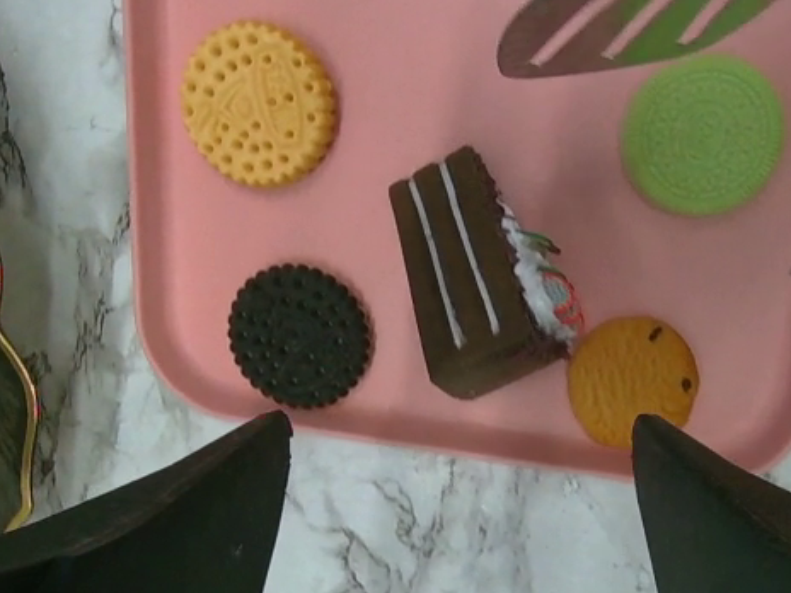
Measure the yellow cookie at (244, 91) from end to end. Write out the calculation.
Actual span ≈ 4.8 cm
Opposite edges: (199, 46), (317, 164)
Span in the image = √((317 − 199)² + (164 − 46)²) = 167 px
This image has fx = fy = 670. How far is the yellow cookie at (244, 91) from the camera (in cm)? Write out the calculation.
Distance from the camera = focal length × actual span ÷ span in the image = 670 × 4.8 ÷ 167 = 19.3 cm
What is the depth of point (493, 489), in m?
0.237
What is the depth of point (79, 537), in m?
0.081
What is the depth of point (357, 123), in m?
0.208
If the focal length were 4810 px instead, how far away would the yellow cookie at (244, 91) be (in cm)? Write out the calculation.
Distance from the camera = focal length × actual span ÷ span in the image = 4810 × 4.8 ÷ 167 = 138.3 cm
